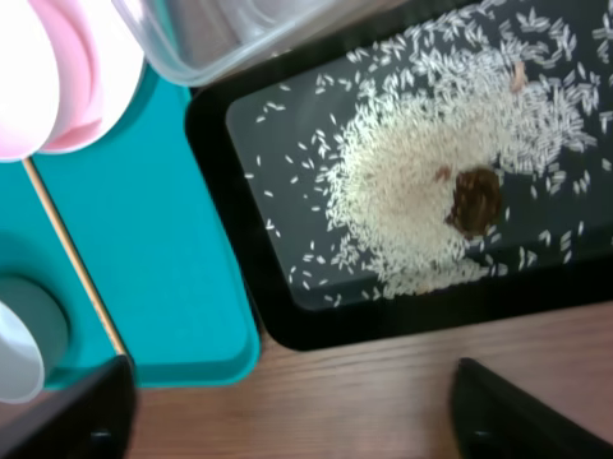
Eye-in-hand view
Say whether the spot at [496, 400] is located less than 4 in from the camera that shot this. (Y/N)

Y.

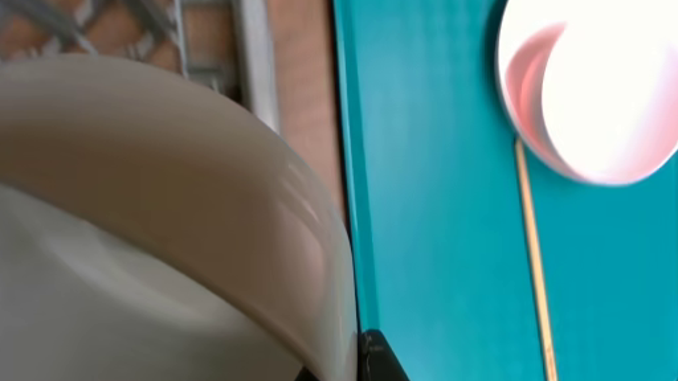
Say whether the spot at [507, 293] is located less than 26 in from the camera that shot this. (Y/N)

Y.

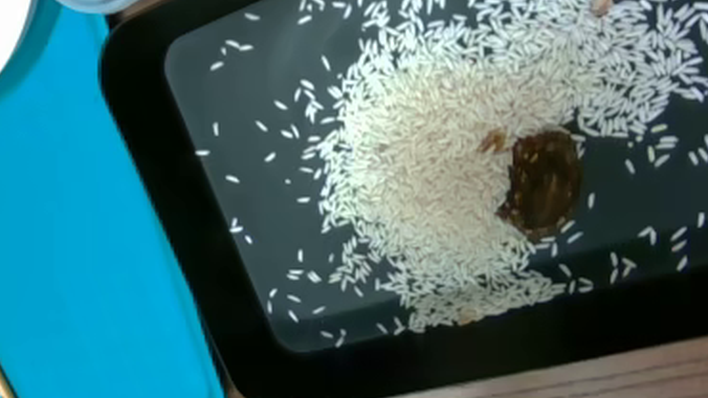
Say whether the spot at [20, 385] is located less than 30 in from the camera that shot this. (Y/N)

Y.

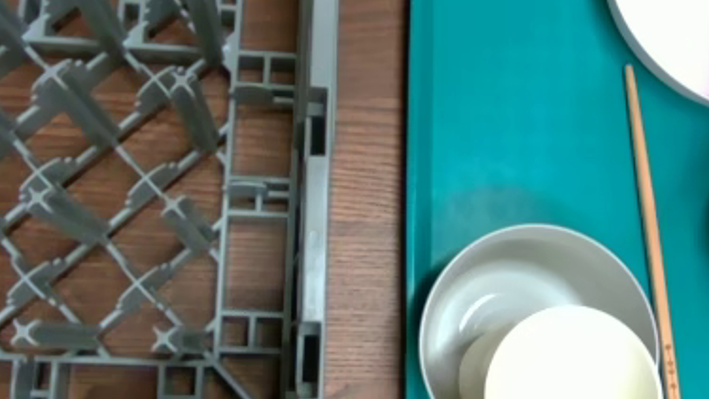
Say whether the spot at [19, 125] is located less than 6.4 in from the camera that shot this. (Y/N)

N.

